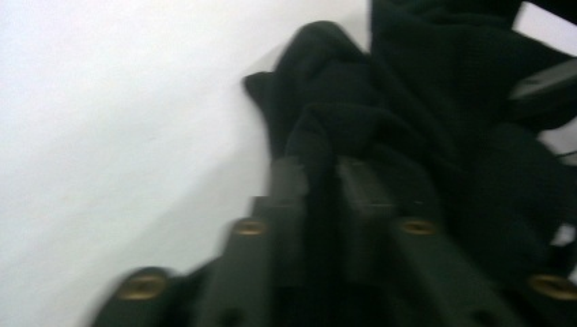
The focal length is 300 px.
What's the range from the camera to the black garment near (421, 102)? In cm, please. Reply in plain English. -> About 15.0 centimetres.
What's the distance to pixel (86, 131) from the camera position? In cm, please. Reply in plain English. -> 14.3 centimetres or so.
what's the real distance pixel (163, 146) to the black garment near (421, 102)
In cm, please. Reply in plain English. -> 13.2 centimetres
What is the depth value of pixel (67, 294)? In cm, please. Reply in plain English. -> That's 10.4 centimetres.
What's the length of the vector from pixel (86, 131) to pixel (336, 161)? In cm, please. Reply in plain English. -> That's roughly 12.2 centimetres.
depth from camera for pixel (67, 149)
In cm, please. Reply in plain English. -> The depth is 13.5 centimetres.
